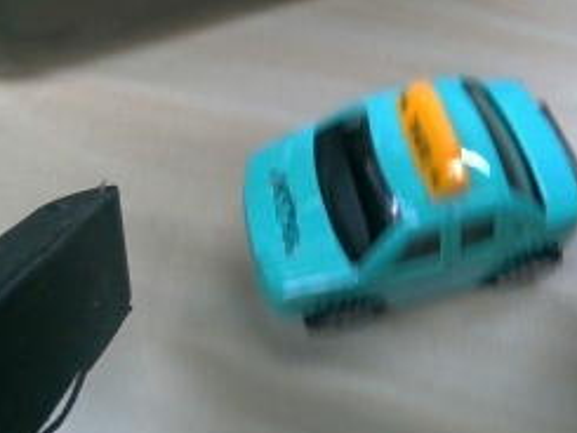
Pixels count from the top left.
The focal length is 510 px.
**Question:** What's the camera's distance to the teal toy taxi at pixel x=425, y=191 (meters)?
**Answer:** 0.084

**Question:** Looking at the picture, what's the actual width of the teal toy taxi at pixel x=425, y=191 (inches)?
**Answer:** 1.5

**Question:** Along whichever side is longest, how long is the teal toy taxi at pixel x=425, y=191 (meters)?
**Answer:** 0.062

